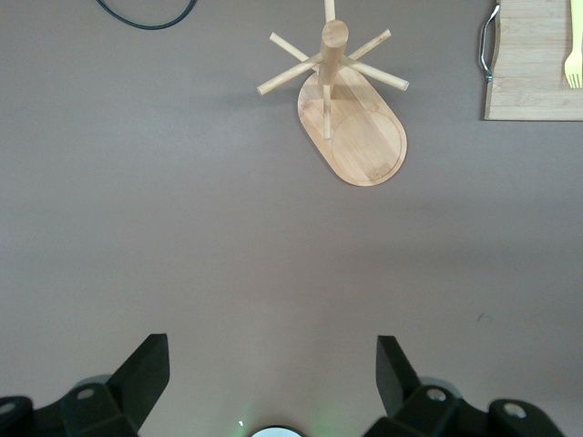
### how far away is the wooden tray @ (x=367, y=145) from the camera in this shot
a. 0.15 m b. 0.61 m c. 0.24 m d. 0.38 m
b. 0.61 m

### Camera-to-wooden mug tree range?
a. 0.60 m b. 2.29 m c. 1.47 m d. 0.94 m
a. 0.60 m

